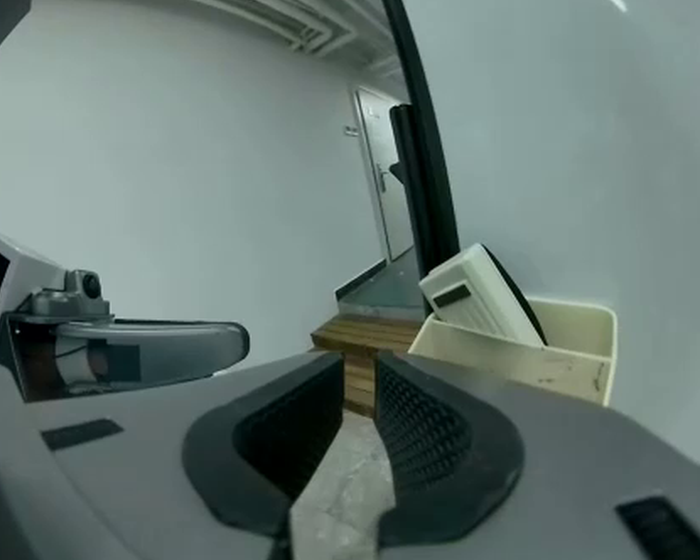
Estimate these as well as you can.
1. What's the depth to the spot at [331, 24], in inches?
58.3
2. What is the distance between the camera and the spot at [218, 390], in inches?
2.9
3. ok so the spot at [304, 68] and the spot at [576, 242], which one is further away from the camera in this shot
spot at [304, 68]
4. Is the spot at [481, 326] farther from the camera than the spot at [171, 250], or is it the other way around?
spot at [171, 250]
5. Could you estimate how far the spot at [277, 355] is from the camera, in inches?
66.7
